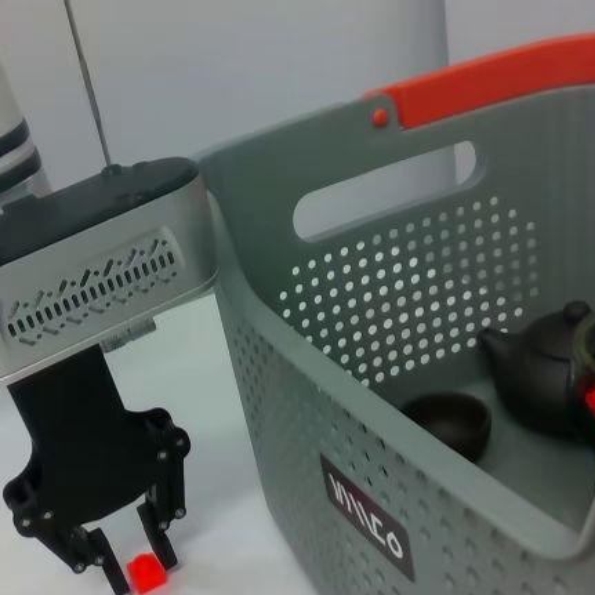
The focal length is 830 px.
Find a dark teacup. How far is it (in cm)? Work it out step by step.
Position in the image: (449, 420)
Endpoints: (425, 395), (487, 441)
Size in the image = sqrt((487 - 425)**2 + (441 - 395)**2) = 77 px
Actual size ~ 4.4 cm
Depth = focal length * actual size / size in the image = 830 * 4.4 / 77 = 47.4 cm
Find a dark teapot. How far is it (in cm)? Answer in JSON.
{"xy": [533, 380], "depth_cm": 44.5}
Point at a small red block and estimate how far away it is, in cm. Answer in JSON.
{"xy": [147, 573], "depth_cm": 41.8}
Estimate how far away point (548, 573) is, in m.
0.194
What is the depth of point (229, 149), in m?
0.396
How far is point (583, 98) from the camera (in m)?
0.441
